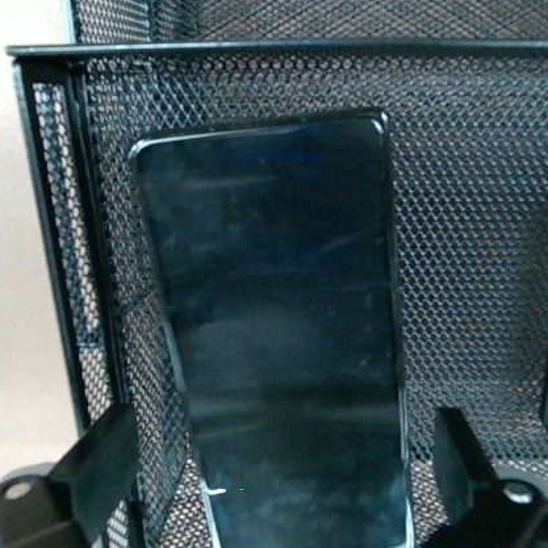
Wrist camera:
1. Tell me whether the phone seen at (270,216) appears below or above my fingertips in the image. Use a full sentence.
The phone seen at (270,216) appears above the fingertips in the image.
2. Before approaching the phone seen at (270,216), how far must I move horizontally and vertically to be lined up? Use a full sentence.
The alignment correction needed for the phone seen at (270,216) in the gripper frame is 0.2 inches to the left and 2.6 inches up.
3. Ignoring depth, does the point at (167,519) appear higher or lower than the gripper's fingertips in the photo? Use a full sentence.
The point at (167,519) is lower in the photo.
